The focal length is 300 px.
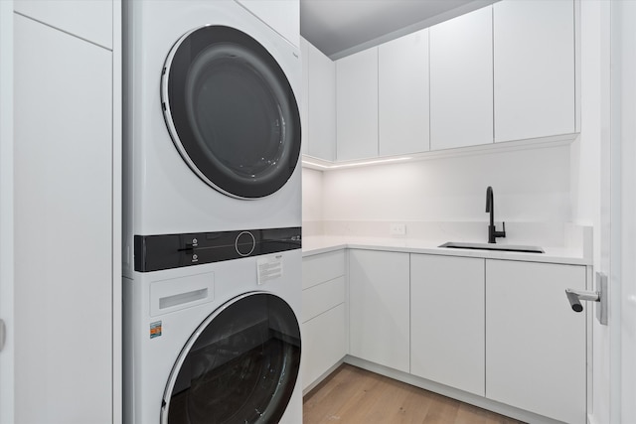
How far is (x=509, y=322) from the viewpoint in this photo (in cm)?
156

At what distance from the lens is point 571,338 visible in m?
1.42

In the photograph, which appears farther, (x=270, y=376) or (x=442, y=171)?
(x=442, y=171)

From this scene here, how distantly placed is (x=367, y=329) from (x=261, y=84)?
5.49ft

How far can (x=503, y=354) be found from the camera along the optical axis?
1.58m

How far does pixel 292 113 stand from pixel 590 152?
54.6 inches

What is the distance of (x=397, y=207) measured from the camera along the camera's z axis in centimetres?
250

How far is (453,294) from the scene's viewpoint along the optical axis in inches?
67.6

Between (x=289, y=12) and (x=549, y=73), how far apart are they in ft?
4.80

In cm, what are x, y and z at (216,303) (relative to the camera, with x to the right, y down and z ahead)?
(-32, 28, 92)

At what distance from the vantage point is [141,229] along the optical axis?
0.75 metres

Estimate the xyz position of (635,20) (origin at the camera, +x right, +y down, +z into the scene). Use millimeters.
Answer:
(564, -341, 527)

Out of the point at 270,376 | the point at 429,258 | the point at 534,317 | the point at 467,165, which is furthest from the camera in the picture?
the point at 467,165

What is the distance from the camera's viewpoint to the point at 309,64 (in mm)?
2143

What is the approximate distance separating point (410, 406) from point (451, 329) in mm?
504

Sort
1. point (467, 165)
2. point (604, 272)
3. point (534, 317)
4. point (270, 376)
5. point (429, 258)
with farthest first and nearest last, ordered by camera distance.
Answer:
point (467, 165) → point (429, 258) → point (534, 317) → point (270, 376) → point (604, 272)

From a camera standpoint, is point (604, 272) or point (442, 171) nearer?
point (604, 272)

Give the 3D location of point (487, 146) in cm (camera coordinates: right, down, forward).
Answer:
(108, -42, 190)

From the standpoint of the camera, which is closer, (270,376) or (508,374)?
(270,376)

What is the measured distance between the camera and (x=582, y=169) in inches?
61.7

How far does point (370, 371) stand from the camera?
6.82ft

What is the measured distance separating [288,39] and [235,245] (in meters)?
0.86

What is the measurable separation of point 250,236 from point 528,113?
5.63 feet
